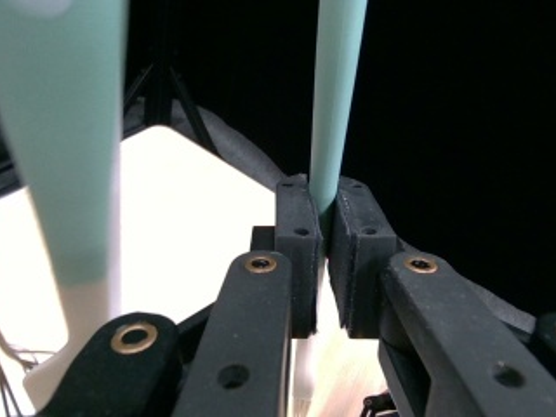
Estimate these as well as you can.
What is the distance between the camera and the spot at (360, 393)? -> Roughly 16.3 inches.
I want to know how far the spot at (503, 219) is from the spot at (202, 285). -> They're about 37.4 inches apart.
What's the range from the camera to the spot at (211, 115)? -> It's roughly 65.8 inches from the lens.
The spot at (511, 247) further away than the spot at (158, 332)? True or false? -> True
